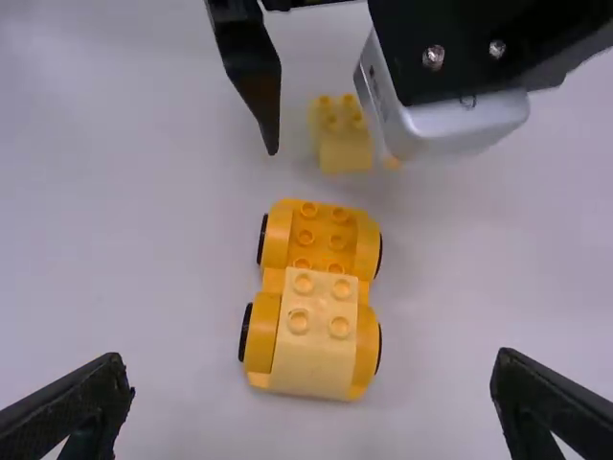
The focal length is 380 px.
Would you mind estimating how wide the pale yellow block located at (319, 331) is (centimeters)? around 3.1cm
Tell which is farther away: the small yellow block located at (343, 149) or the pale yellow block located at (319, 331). the small yellow block
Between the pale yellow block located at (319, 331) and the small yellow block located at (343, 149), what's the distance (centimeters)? around 12.1cm
